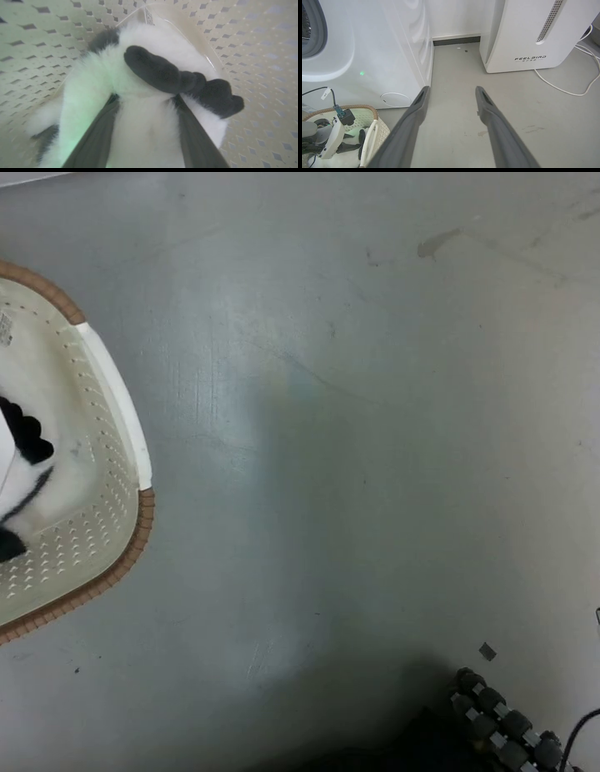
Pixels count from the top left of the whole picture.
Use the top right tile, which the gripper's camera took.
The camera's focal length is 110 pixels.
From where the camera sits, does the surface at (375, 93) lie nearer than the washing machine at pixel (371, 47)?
No
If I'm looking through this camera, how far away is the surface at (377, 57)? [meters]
It's roughly 0.293 m from the lens.
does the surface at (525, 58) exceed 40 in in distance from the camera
No
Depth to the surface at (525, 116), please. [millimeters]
It's about 466 mm away.
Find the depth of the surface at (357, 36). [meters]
It's 0.247 m away.
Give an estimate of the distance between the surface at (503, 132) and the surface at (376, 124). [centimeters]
Straight line: 37.1 cm.
